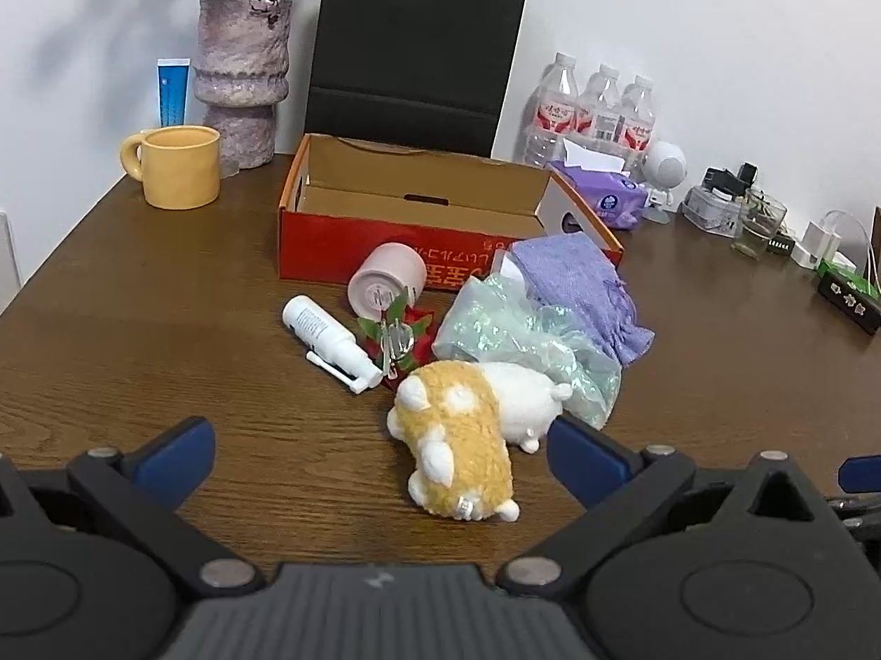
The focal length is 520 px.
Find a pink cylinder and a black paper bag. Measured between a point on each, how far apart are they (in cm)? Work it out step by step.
Pink cylinder: pixel (392, 272), depth ≈ 41.8 cm
Black paper bag: pixel (415, 40), depth ≈ 61.0 cm
Difference across the image ≈ 30.5 cm
Depth difference = 61.0 - 41.8 = 19.2 cm
Distance = sqrt(difference across the image^2 + depth difference^2) = sqrt(30.5^2 + 19.2^2) = 36.0 cm
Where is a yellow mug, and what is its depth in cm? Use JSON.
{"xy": [178, 164], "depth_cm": 54.3}
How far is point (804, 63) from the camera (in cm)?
71.0
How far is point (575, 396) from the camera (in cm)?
35.7
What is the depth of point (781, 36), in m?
0.686
